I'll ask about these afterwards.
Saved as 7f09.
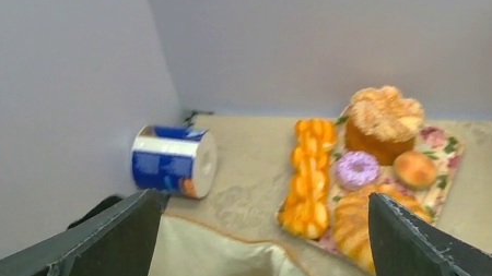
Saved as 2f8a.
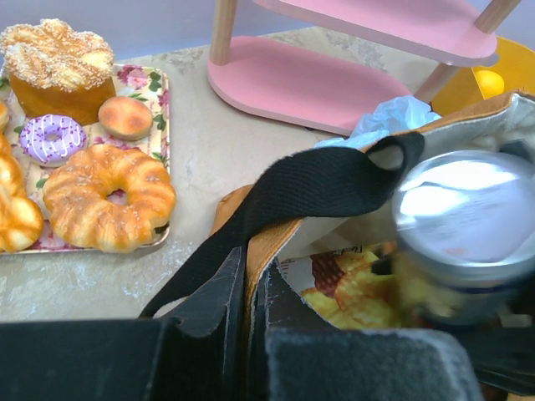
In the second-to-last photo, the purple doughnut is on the right.
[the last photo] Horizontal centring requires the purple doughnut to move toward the right.
